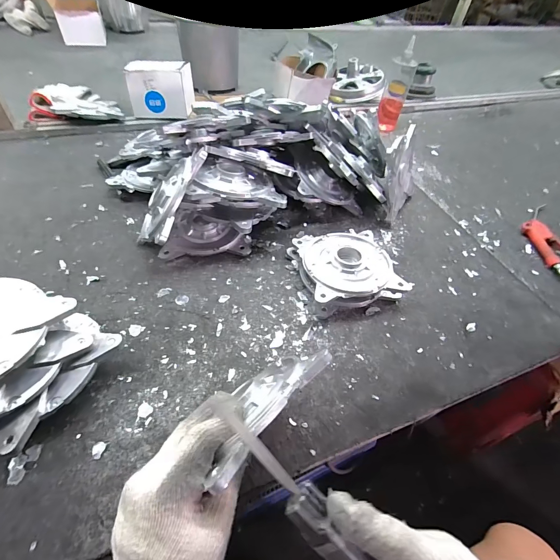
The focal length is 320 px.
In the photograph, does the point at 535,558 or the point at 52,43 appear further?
the point at 52,43

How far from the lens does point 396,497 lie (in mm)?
959

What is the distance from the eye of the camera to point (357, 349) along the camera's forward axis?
0.449 meters

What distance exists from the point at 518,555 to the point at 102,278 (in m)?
0.698

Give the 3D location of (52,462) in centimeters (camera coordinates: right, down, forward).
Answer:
(-23.2, 18.6, 32.5)

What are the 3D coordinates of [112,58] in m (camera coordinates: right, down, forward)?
(-0.529, -0.698, 1.007)

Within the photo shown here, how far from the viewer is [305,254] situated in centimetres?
50.5

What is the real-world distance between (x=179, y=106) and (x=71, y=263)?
0.451 metres

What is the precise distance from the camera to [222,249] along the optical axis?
20.78 inches

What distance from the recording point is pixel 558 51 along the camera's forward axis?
3.688 ft

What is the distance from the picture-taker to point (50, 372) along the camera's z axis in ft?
1.114

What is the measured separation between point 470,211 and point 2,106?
0.964m

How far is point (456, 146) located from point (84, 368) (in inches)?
36.82

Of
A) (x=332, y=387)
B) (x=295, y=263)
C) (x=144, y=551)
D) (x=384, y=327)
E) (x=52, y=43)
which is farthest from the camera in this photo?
(x=52, y=43)

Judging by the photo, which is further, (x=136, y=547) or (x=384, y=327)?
(x=384, y=327)

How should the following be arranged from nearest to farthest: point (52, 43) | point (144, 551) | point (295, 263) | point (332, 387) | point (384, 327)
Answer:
point (144, 551)
point (332, 387)
point (384, 327)
point (295, 263)
point (52, 43)

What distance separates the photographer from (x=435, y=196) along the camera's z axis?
0.697m

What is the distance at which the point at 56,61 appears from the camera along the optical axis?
957mm

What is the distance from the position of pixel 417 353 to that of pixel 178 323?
13.38 inches

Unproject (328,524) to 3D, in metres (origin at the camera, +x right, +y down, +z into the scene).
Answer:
(0.033, 0.166, 0.218)

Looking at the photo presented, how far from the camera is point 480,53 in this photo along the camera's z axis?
1.306 metres

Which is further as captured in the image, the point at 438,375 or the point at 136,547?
the point at 438,375

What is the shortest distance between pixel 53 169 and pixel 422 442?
1.185 meters
